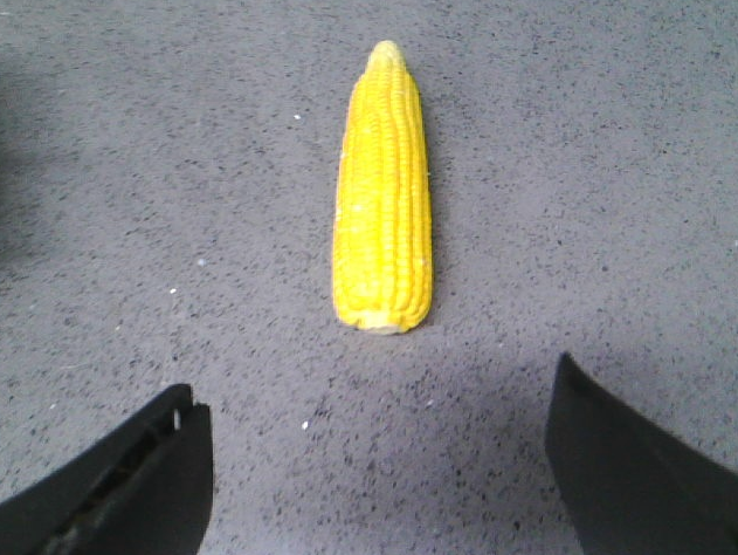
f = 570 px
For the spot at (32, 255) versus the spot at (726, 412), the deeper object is the spot at (32, 255).
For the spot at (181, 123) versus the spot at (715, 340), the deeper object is the spot at (181, 123).
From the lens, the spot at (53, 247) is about 0.337 m away.
